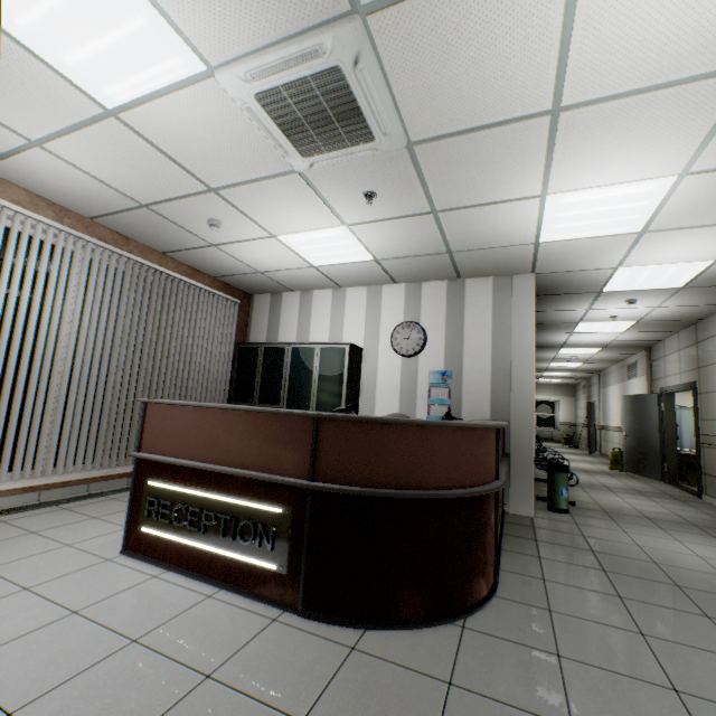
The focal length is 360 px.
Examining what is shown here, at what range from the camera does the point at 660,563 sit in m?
3.36

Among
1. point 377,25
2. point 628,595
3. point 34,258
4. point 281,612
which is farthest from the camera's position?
point 34,258

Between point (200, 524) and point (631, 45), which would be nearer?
point (631, 45)

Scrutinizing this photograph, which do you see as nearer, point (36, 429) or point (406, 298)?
point (36, 429)

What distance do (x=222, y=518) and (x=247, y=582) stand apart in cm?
43

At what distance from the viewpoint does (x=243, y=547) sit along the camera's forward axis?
235 centimetres

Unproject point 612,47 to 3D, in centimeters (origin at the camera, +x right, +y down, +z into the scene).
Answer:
(139, -169, 195)

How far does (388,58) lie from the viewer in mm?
2102

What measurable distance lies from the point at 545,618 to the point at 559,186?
333cm

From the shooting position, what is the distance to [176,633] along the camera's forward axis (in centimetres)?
190

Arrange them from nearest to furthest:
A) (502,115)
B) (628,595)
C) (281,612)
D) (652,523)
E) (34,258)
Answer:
(281,612)
(502,115)
(628,595)
(34,258)
(652,523)

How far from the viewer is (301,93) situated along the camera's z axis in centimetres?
231

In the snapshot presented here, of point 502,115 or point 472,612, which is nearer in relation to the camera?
point 472,612

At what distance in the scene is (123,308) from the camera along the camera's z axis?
4.64 metres

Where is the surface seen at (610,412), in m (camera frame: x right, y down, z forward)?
(9.11, 1.96, 12.93)

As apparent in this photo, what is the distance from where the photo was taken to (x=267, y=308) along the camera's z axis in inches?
271

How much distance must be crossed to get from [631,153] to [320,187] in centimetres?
252

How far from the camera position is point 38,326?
407 centimetres

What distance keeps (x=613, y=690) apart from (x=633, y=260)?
4.49 m

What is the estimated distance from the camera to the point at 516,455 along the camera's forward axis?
189 inches

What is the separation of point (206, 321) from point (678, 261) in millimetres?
6644

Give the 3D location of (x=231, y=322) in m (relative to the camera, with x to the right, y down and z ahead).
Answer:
(-2.27, -0.63, 6.39)

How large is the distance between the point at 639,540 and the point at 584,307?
12.9 feet
